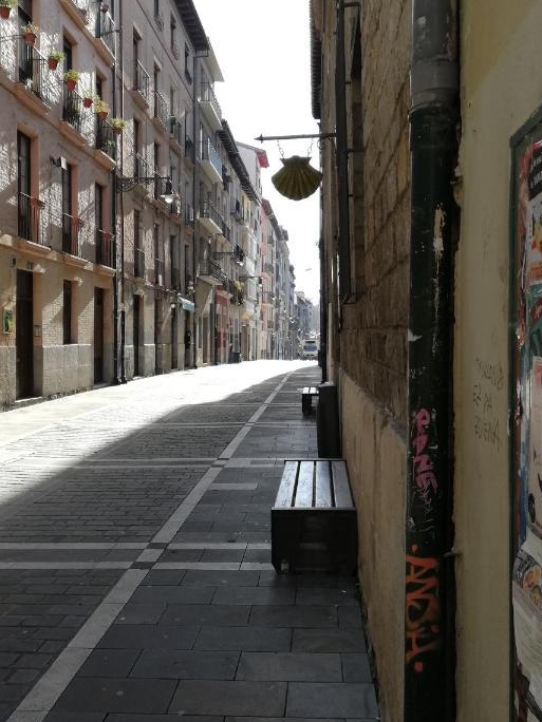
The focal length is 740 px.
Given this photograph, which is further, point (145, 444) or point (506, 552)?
point (145, 444)

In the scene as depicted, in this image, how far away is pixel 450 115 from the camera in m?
2.05

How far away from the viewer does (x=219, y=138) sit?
4381cm

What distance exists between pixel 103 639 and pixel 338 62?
4275 millimetres

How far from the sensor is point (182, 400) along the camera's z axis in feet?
59.7

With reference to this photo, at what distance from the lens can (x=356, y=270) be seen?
5.32 metres

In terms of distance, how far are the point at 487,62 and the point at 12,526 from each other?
19.2ft

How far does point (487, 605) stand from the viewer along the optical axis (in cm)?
174

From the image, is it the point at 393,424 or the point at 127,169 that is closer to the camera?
the point at 393,424

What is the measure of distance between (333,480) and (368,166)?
2702 mm

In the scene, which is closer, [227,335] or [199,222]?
[199,222]

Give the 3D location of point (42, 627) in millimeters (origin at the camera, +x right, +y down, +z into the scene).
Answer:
(-1294, 1512, 4248)

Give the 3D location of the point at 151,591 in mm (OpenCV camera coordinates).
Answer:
(-768, 1485, 4817)

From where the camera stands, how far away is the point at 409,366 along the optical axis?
84.2 inches

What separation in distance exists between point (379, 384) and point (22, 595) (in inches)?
108

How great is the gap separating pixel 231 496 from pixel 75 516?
1.57 m

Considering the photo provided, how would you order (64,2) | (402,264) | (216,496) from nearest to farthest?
(402,264), (216,496), (64,2)

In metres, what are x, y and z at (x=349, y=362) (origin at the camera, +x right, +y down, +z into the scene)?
(0.71, 0.01, 6.79)

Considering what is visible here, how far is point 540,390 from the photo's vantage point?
1.30 meters

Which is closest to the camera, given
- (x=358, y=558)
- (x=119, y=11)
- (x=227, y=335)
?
(x=358, y=558)

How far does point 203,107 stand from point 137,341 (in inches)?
632

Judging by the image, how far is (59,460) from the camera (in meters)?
9.71

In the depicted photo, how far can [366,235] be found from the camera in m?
4.47
